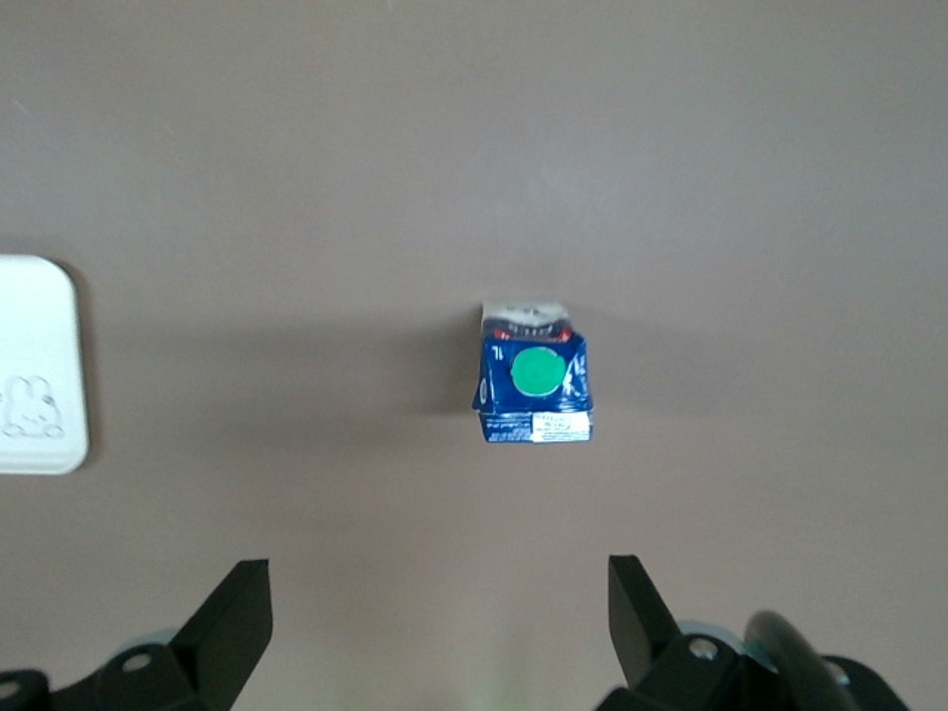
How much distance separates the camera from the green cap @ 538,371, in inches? The green cap @ 538,371 sits about 15.1in away.
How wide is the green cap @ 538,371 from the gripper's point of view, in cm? It's about 3.6cm across.
